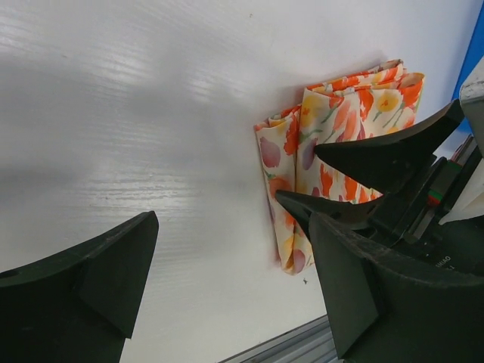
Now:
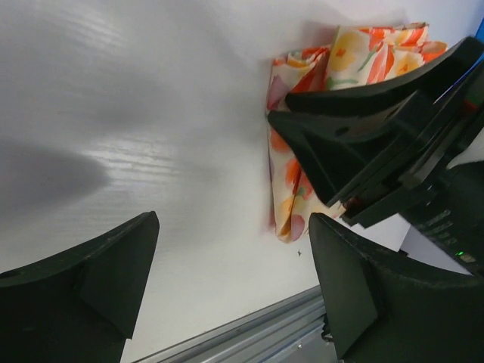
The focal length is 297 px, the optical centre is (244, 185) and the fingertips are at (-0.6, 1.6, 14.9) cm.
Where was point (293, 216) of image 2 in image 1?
[295, 251]
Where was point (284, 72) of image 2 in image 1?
[267, 132]
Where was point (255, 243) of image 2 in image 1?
[261, 277]
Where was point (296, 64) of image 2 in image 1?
[277, 126]
